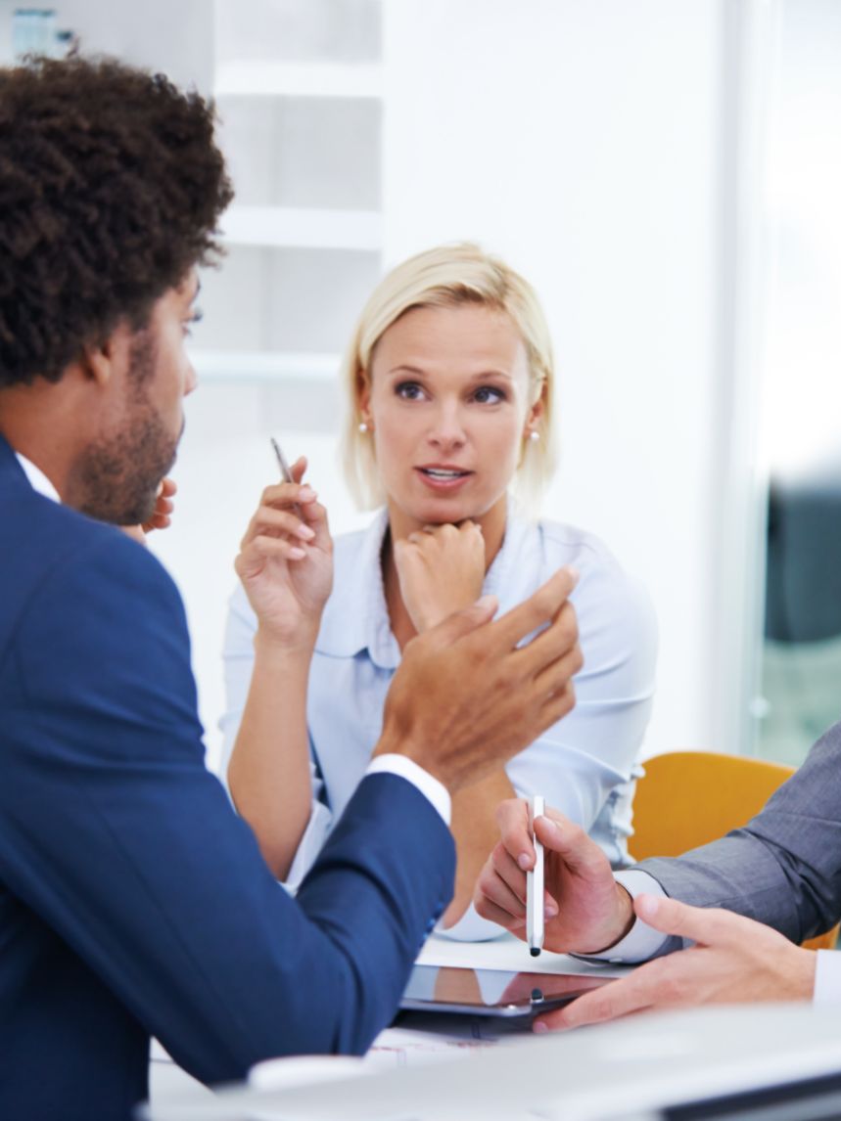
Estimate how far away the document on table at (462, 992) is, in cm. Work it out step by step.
Opposite edges: (248, 1082), (626, 969)
True size ~ 24.4 cm
Apparent size = sqrt((626 - 248)**2 + (1082 - 969)**2) = 395 px
Focal length ~ 3140 px
Depth = focal length * true size / apparent size = 3140 * 24.4 / 395 = 194.0 cm
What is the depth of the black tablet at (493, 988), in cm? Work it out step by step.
Opposite edges: (409, 977), (595, 988)
True size ~ 11.7 cm
Apparent size = sqrt((595 - 409)**2 + (988 - 977)**2) = 186 px
Depth = focal length * true size / apparent size = 3140 * 11.7 / 186 = 197.5 cm
